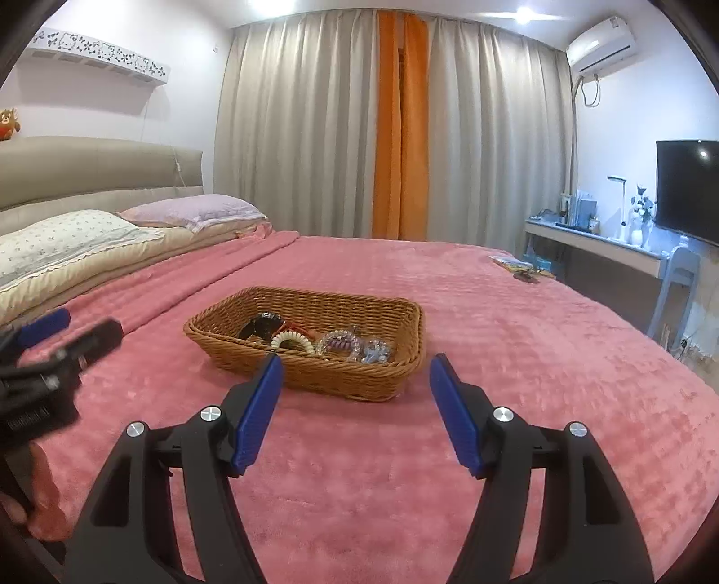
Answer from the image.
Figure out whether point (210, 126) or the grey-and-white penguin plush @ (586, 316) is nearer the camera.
This image doesn't seem to have a grey-and-white penguin plush in it.

Guess how far the pink bedspread @ (516, 359) is from the lens. Roughly is fine.
Looks like 35 cm.

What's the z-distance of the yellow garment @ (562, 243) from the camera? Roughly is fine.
This photo doesn't show any yellow garment.

